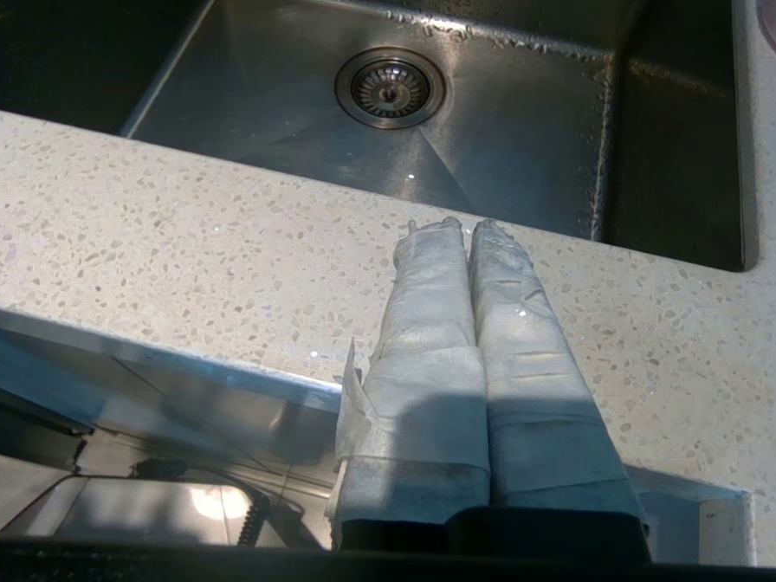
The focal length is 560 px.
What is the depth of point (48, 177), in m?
0.269
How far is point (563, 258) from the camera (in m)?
0.262
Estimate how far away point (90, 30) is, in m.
0.490
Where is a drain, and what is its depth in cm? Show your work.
Position in the image: (390, 87)
Opposite edges: (335, 88), (443, 88)
Size in pixels = 443 - 335 = 108 px
Actual size: about 11.7 cm
Distance = focal length * actual size / size in pixels = 560 * 11.7 / 108 = 60.7 cm
